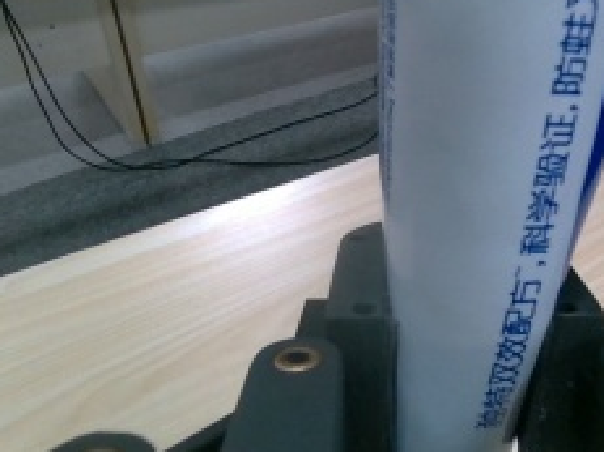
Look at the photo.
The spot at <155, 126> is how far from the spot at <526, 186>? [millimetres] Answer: 1478mm.
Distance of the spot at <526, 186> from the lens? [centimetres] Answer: 5.9cm.
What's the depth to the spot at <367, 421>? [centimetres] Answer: 8.0cm.
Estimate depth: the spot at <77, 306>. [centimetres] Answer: 33.9cm.
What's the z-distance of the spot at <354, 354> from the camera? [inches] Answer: 3.0in.
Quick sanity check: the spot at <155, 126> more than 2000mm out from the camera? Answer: No.
